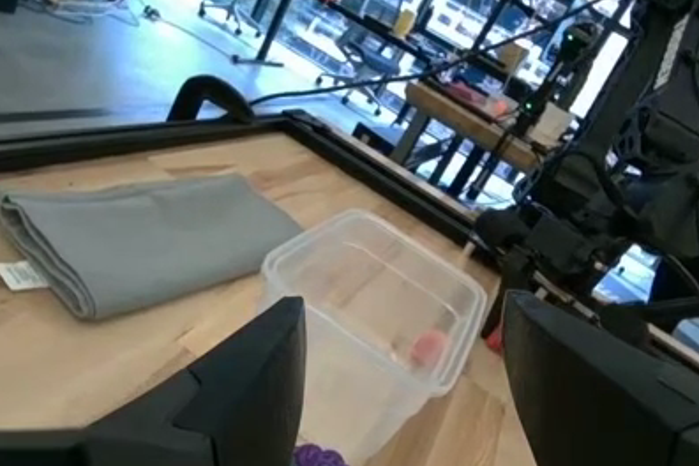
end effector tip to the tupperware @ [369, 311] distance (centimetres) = 37
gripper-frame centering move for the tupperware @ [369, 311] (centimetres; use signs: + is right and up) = (1, -18)
